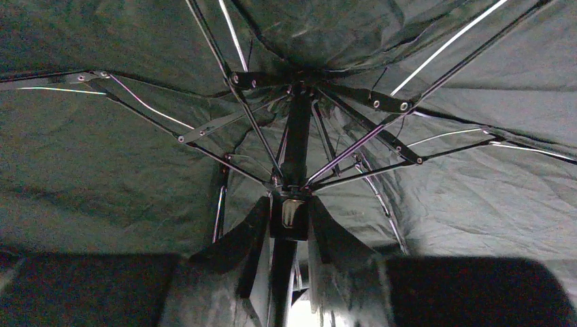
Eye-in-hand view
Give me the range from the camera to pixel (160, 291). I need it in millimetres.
31 mm
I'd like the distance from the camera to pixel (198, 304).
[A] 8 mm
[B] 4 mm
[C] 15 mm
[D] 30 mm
D
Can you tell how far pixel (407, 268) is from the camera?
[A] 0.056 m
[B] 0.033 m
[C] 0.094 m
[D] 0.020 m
B
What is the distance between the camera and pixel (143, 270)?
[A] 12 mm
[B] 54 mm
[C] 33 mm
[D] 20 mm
C
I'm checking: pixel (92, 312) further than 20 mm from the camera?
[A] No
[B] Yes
B
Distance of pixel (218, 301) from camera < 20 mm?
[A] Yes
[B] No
B
